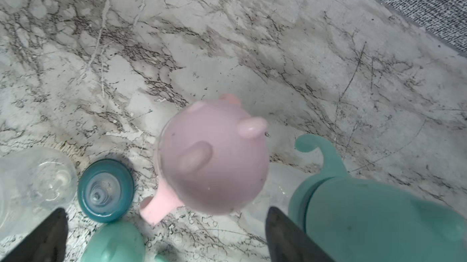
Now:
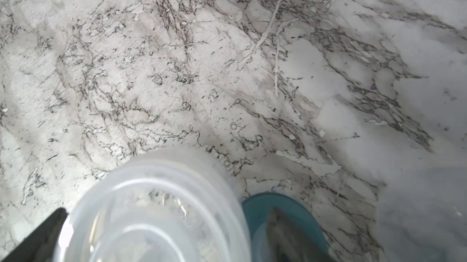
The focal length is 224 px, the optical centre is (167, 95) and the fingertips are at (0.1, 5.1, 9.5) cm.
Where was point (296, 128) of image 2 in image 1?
[117, 115]
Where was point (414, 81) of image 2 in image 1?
[179, 70]
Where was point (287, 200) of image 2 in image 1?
[111, 161]
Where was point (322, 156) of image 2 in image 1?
[132, 129]
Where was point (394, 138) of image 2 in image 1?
[170, 107]
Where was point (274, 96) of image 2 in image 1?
[102, 97]
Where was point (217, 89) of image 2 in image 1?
[64, 101]
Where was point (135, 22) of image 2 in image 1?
out of view
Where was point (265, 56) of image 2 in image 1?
[94, 71]
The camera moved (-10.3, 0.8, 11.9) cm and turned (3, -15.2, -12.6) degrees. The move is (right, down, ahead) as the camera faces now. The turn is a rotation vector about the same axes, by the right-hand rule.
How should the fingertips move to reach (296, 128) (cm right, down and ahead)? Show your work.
Same point in image 1: (117, 115)
Lens distortion: small
Corrected for the turn = (117, 115) rotated by (-3, 15.2, 12.6) degrees = (172, 121)
Parallax in x = 172 - 296 = -124 px
Pixels from centre = 172 - 167 = 5 px
Depth = (focal length * move right - pixels from centre * move ahead) / parallax = (224 * (-10.3) - 5 * 11.9) / (-124) = (-2307.2 - 59.5) / (-124) = -2366.7 / (-124) = 19.1 cm
Right of the camera: about 11.0 cm
Down from the camera: about 2.6 cm
From the fingertips = (right, down, depth) - fingertips = (11.0, 2.6, 19.1) - (0.1, 5.1, 9.5) = (10.9, -2.5, 9.6) cm
Is that point where the fingertips would close? no
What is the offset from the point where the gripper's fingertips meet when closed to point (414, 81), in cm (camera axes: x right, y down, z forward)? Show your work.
Same point in image 1: (179, 70)
Lens distortion: small
Corrected for the turn = (179, 70) rotated by (-3, 15.2, 12.6) degrees = (245, 91)
Parallax in x = 245 - 414 = -169 px
Pixels from centre = 245 - 167 = 78 px
Depth = (focal length * move right - pixels from centre * move ahead) / parallax = (224 * (-10.3) - 78 * 11.9) / (-169) = (-2307.2 - 928.2) / (-169) = -3235.4 / (-169) = 19.1 cm
Right of the camera = (x - centre x) * depth / focal length = (414 - 167) * 19.1 / 224 = 21.1 cm
Down from the camera = (y - centre y) * depth / focal length = (81 - 95) * 19.1 / 224 = -1.2 cm
From the fingertips = (right, down, depth) - fingertips = (21.1, -1.2, 19.1) - (0.1, 5.1, 9.5) = (21.0, -6.3, 9.6) cm
Is that point where the fingertips would close? no
